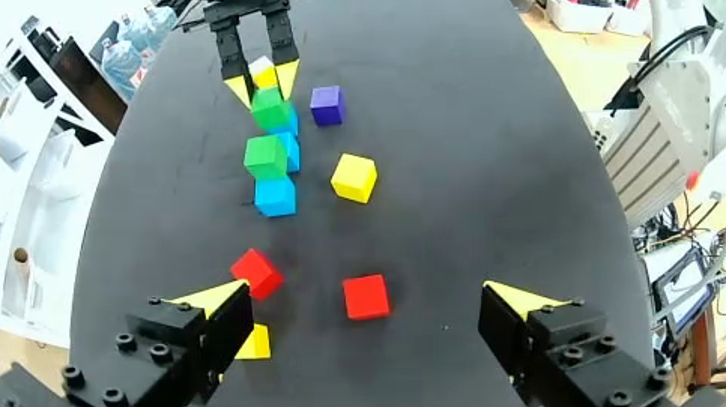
Q1. Would the red cube make it through a 0.5 inches-wide passage? Reply YES or NO.
A1. NO

Q2. Camera distance of the desk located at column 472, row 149 (inches)? Digits only.
A2. 12.2

